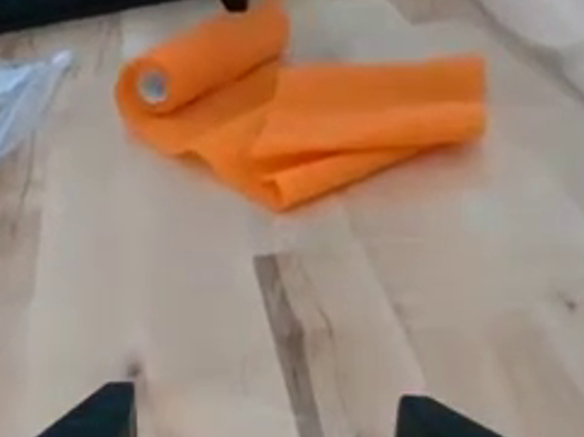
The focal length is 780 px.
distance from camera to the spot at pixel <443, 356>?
Looks like 26.3 cm.

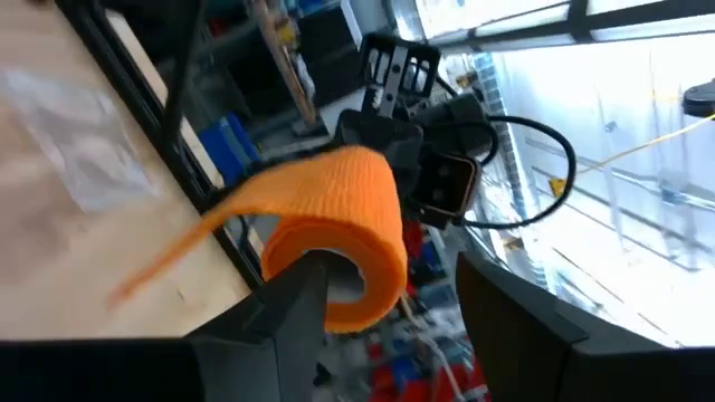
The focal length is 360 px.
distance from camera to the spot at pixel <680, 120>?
Looks like 237.1 cm.

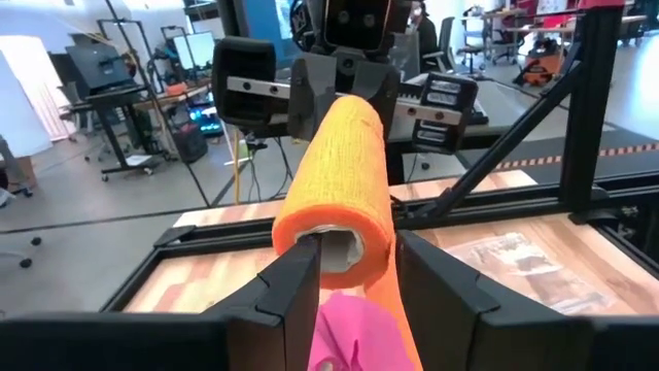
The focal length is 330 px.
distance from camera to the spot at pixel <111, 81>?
Looks like 369.3 cm.

